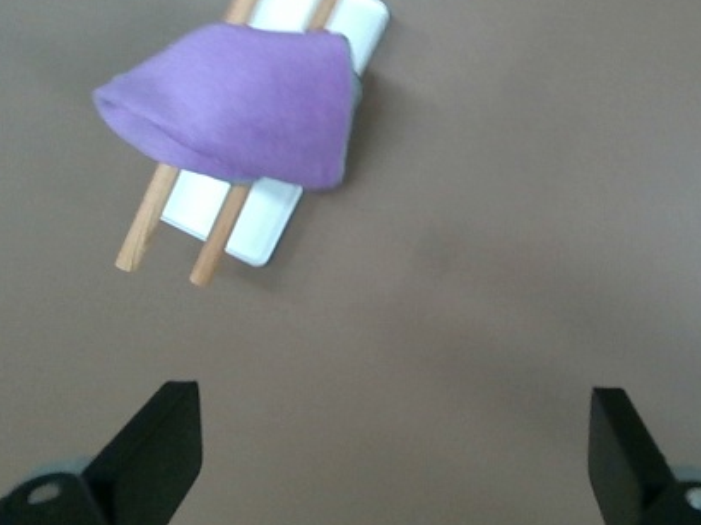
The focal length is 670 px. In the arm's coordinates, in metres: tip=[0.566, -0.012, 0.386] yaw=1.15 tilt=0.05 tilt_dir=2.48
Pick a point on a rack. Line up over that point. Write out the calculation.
Rack: pixel (267, 219)
Where the gripper would land: (421, 228)
Gap right in the image ≈ -0.127 m
Gap up in the image ≈ 0.010 m
Image right, in the arm's axes = (cos(yaw), sin(yaw)) = (cos(1.15), sin(1.15)) = (0.408, 0.913)
Image up, in the arm's axes = (-sin(yaw), cos(yaw)) = (-0.913, 0.408)
Move = gap right × image right + gap up × image up = -0.127 × (0.408, 0.913) + 0.010 × (-0.913, 0.408) = (-0.061, -0.112) m
Target = tip + move = (0.566, -0.012) + (-0.061, -0.112) = (0.505, -0.124) m
Distance to move = √((-0.061)² + (-0.112)²) = 0.128 m
Already lined up (within 0.02 m)? 0.128 ≥ 0.02, so no
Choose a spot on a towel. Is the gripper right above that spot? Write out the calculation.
Towel: pixel (247, 105)
Where the gripper would land: (421, 228)
Gap right in the image ≈ -0.106 m
Gap up in the image ≈ 0.096 m
Image right, in the arm's axes = (cos(yaw), sin(yaw)) = (cos(1.15), sin(1.15)) = (0.408, 0.913)
Image up, in the arm's axes = (-sin(yaw), cos(yaw)) = (-0.913, 0.408)
Move = gap right × image right + gap up × image up = -0.106 × (0.408, 0.913) + 0.096 × (-0.913, 0.408) = (-0.131, -0.058) m
Target = tip + move = (0.566, -0.012) + (-0.131, -0.058) = (0.435, -0.070) m
Distance to move = √((-0.131)² + (-0.058)²) = 0.143 m
Lined up (within 0.02 m)? 0.143 ≥ 0.02, so no
